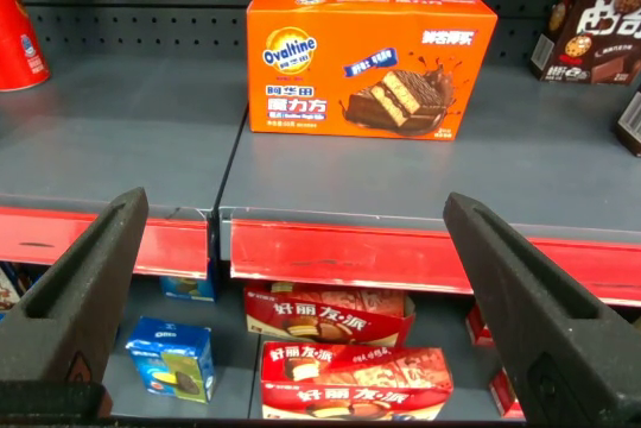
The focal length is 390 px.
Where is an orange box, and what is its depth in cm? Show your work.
Position in the image: (369, 71)
Edge pixels: (247, 70), (480, 70)
Size in the image = 480 − 247 = 233 px
Real size ≈ 16.7 cm
Distance = focal length × real size / size in the image = 390 × 16.7 / 233 = 28.0 cm
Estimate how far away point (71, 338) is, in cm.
7.4
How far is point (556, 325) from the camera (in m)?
0.07
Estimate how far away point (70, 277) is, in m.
0.09
